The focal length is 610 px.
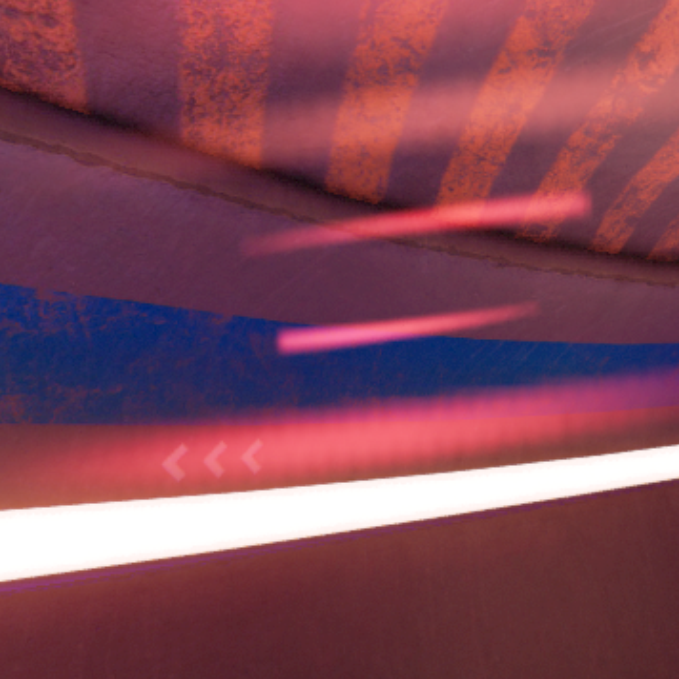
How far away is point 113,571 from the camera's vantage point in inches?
310

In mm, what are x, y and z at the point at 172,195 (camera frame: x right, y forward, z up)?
(-1655, 6327, 1492)

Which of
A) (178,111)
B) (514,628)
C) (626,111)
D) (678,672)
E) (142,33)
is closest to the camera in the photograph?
(142,33)

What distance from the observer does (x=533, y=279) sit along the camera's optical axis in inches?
375

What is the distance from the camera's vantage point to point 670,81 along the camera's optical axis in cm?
696

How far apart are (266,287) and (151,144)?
2.22 meters

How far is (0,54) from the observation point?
5.28m

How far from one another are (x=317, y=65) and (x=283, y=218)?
1.75 meters

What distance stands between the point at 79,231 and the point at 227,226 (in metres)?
1.45

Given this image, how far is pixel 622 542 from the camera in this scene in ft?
39.9

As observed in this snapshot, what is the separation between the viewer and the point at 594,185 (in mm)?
8787

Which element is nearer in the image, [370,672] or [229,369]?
[229,369]

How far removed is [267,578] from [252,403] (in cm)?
236

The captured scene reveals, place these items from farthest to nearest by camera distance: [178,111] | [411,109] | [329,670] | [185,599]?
[329,670] → [185,599] → [411,109] → [178,111]

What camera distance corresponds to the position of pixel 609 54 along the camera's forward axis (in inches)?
253

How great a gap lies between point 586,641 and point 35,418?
9.70m

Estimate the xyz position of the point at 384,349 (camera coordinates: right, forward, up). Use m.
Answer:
(0.73, 9.41, -0.12)

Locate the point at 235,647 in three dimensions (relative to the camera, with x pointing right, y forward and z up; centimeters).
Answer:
(-123, 829, -381)

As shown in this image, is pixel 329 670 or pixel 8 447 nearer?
pixel 8 447

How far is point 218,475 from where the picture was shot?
27.8ft

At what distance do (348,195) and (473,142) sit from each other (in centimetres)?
175

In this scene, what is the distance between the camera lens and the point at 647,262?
35.5ft

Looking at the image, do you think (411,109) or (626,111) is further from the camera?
(626,111)
